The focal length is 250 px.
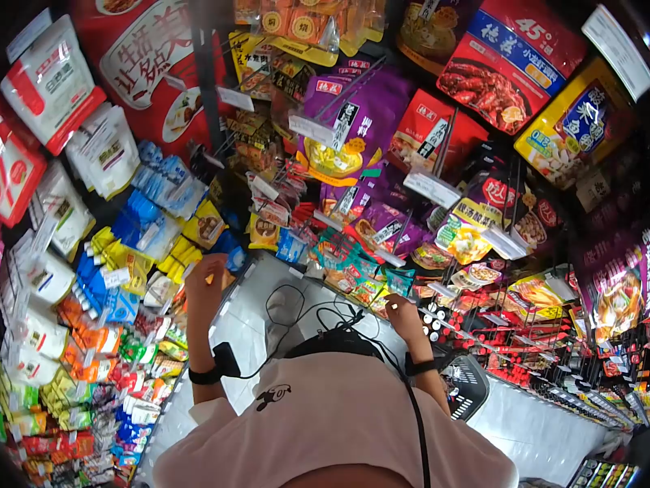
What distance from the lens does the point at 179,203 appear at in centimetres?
71.2

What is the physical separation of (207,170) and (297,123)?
1.140 meters

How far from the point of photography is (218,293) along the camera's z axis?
14.89 inches

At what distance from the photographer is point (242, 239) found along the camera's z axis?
1.315 metres

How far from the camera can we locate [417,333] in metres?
0.478

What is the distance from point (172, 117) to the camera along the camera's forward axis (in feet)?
2.553

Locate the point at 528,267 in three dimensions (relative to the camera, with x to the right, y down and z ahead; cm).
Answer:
(59.6, 6.7, 55.2)

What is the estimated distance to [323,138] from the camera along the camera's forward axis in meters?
0.368

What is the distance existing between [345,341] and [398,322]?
0.490ft

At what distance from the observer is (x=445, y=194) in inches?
12.85

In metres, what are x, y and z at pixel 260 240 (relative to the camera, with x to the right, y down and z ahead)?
(-0.348, -0.019, 1.312)

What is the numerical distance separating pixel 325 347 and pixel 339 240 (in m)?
0.486

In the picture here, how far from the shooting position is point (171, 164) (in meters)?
0.616

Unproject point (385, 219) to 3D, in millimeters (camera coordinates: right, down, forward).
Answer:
(185, -75, 748)

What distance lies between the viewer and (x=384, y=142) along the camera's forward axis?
54.9cm

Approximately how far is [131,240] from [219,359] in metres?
0.498

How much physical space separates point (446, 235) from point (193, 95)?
3.488 feet

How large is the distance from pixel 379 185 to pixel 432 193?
1.335 ft
